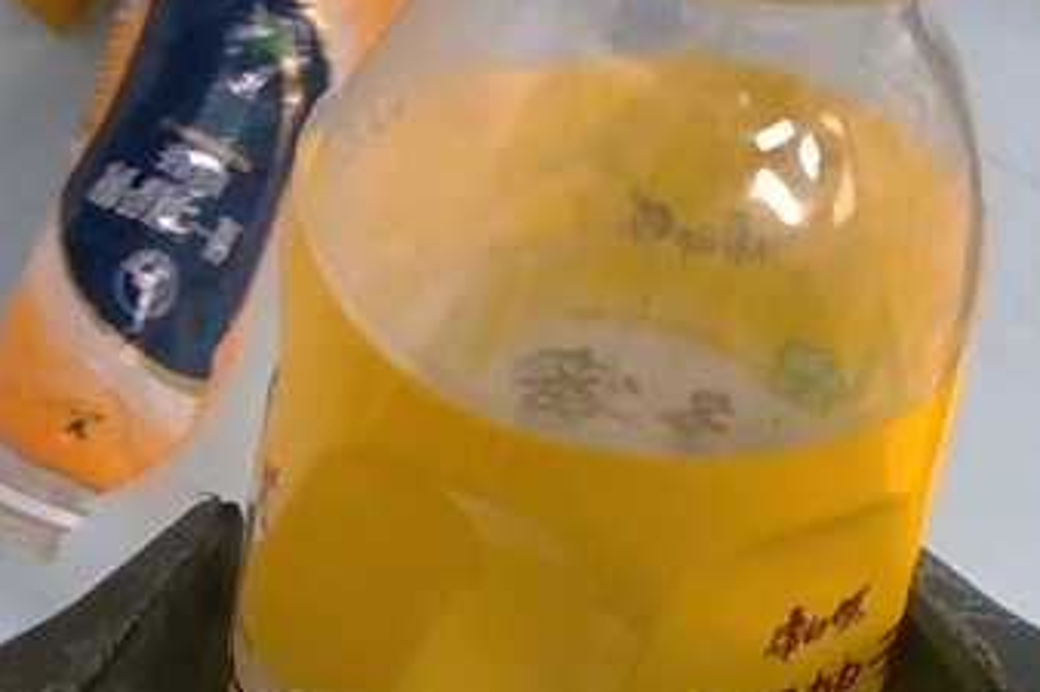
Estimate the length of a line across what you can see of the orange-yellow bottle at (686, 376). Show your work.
Actual size ≈ 5.3 cm
Endpoints: (281, 325), (952, 411)
Apparent size = √((952 − 281)² + (411 − 325)²) = 676 px
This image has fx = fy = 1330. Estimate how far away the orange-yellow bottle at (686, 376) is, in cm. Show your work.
Distance = focal length × actual size / apparent size = 1330 × 5.3 / 676 = 10.4 cm
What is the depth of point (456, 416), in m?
0.094
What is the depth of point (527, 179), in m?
0.090
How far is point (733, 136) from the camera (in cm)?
9.0
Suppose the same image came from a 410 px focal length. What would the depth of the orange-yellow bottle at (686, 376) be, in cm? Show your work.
Distance = focal length × actual size / apparent size = 410 × 5.3 / 676 = 3.2 cm
